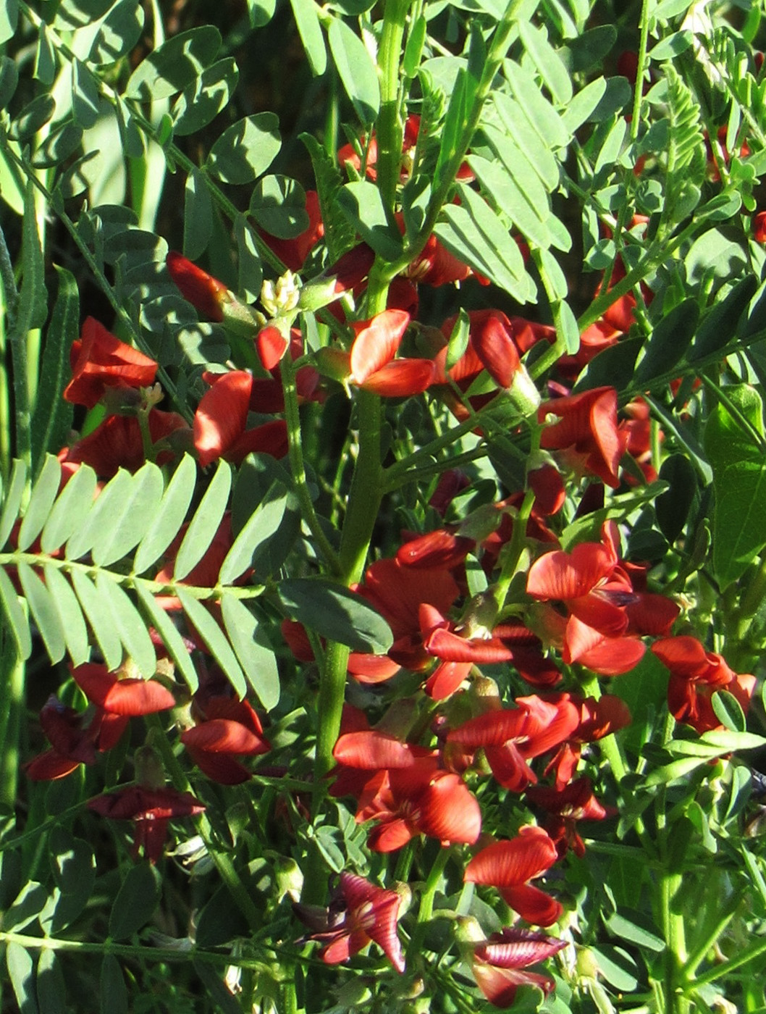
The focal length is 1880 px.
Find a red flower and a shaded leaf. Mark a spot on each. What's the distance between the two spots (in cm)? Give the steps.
Red flower: at (588, 605), depth ≈ 26.2 cm
Shaded leaf: at (203, 522), depth ≈ 26.4 cm
Gap across the image ≈ 5.5 cm
Depth gap = 26.4 - 26.2 = 0.2 cm
Total distance = sqrt(gap across the image^2 + depth gap^2) = sqrt(5.5^2 + 0.2^2) = 5.5 cm
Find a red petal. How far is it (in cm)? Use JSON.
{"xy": [376, 752], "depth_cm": 26.3}
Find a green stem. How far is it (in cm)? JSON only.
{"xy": [300, 466], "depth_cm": 27.1}
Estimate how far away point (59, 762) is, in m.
0.293
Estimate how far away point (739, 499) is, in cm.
29.3
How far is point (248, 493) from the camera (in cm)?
27.6
